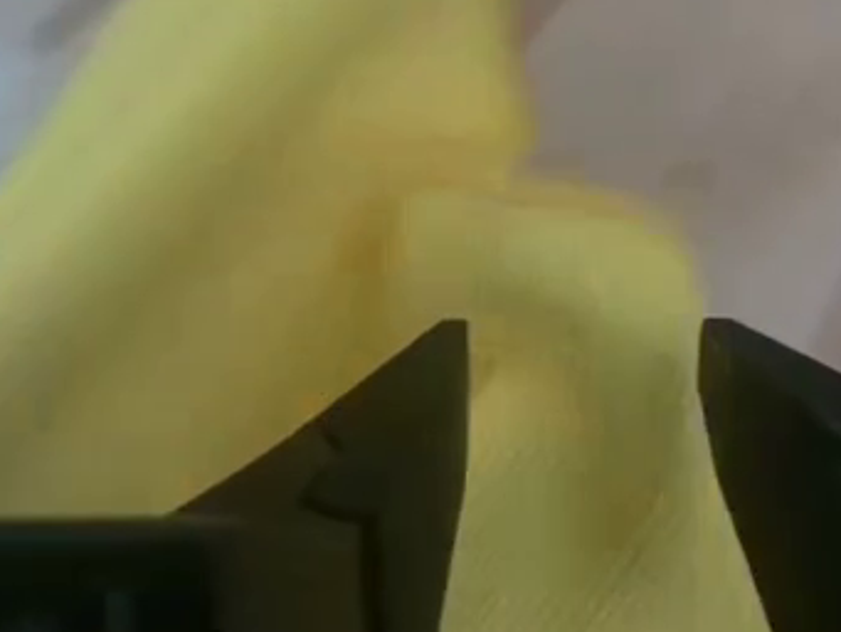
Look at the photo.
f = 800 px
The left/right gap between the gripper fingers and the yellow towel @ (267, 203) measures 0.060 meters left.
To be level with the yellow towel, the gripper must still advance 0.058 meters.
